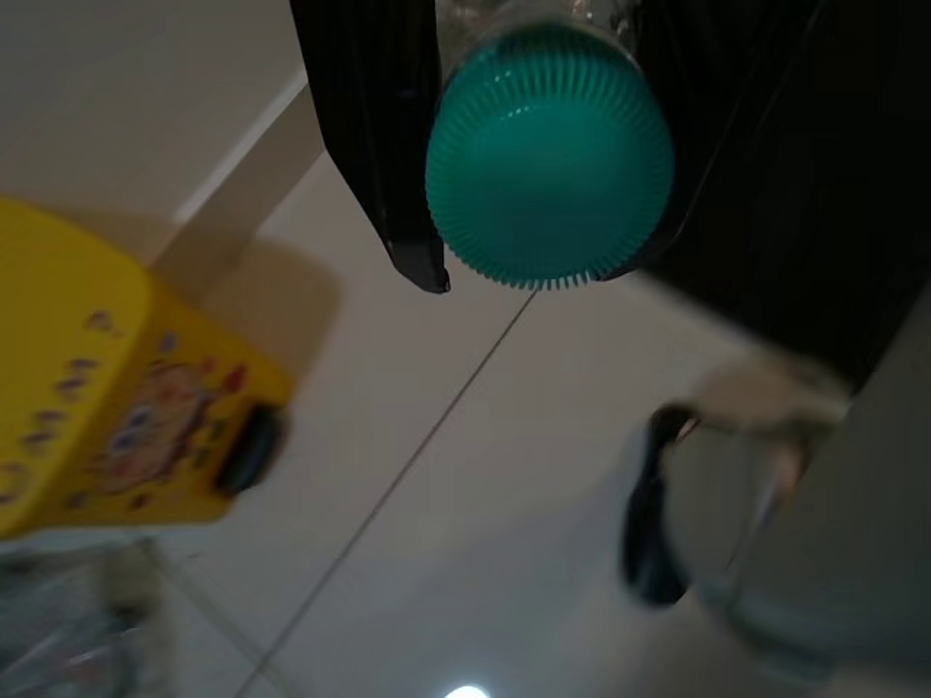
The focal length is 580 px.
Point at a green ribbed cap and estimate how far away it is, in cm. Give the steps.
Position in the image: (549, 151)
Opposite edges: (512, 286), (590, 34)
Span in pixels = √((590 − 512)² + (286 − 34)²) = 264 px
Actual span ≈ 3.0 cm
Distance = focal length × actual span ÷ span in pixels = 580 × 3.0 ÷ 264 = 6.6 cm
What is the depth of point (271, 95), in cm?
54.3
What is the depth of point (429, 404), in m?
0.600
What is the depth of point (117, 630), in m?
0.489
